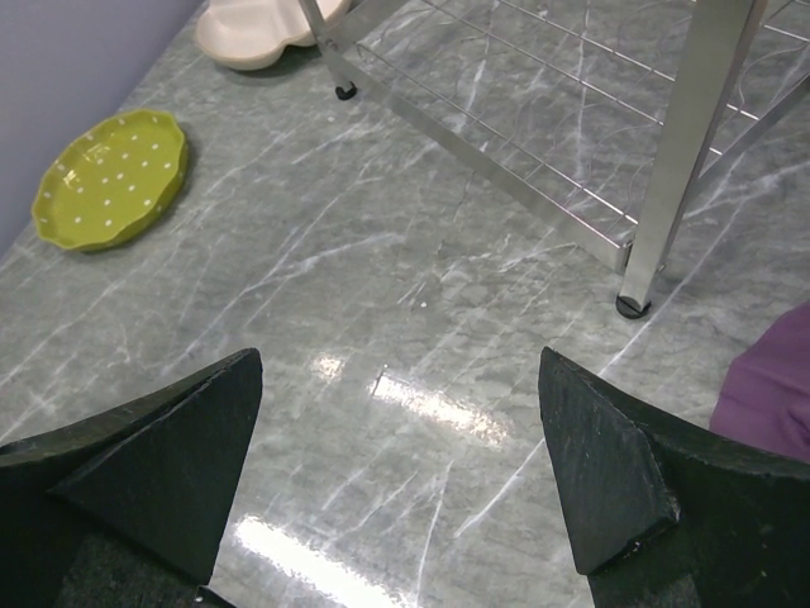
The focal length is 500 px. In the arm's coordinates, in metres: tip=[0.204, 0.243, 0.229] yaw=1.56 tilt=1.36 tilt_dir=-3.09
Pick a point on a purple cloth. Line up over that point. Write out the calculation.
Purple cloth: pixel (763, 405)
Going straight down, the gripper lands at: (498, 472)
Error right in the picture ≈ 0.169 m
Error up in the picture ≈ 0.033 m
Picture right, in the arm's axes = (cos(yaw), sin(yaw)) = (cos(1.56), sin(1.56)) = (0.011, 1.000)
Picture up, in the arm's axes = (-sin(yaw), cos(yaw)) = (-1.000, 0.011)
Move = error right × picture right + error up × picture up = 0.169 × (0.011, 1.000) + 0.033 × (-1.000, 0.011) = (-0.031, 0.169) m
New position = tip + move = (0.204, 0.243) + (-0.031, 0.169) = (0.173, 0.412) m
Length of the move = √((-0.031)² + 0.169²) = 0.172 m
Lined up before moving (within 0.02 m)? 0.172 ≥ 0.02, so no
